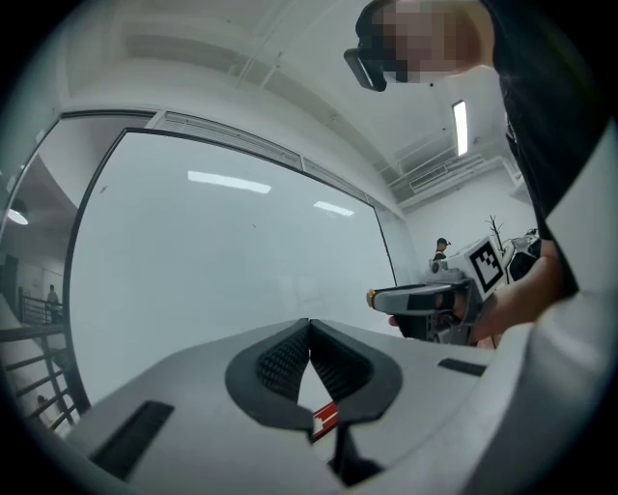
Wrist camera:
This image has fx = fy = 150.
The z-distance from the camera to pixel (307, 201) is 50.6cm.
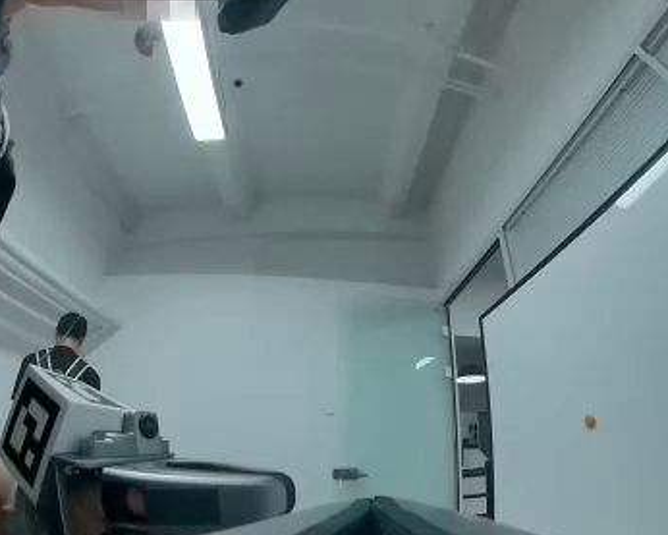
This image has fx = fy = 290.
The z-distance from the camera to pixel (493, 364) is 95.0cm.
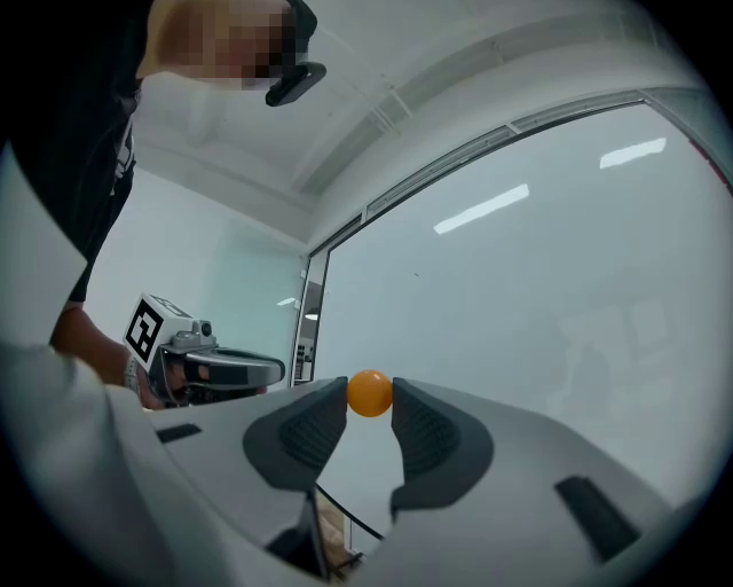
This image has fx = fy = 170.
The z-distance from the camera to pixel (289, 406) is 6.3cm.
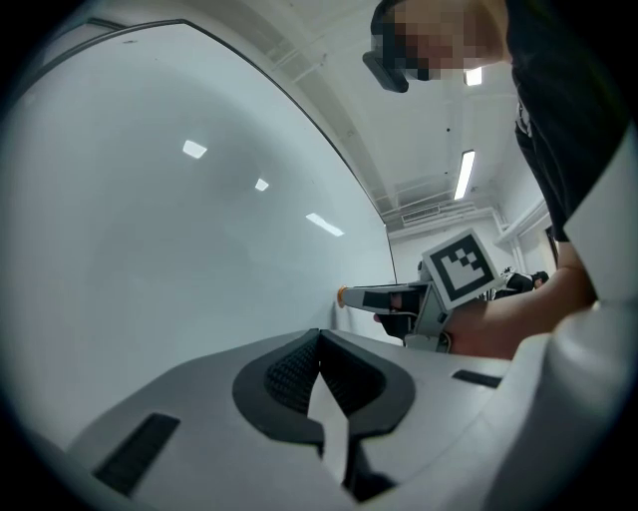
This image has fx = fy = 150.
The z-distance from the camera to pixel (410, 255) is 361.5cm.
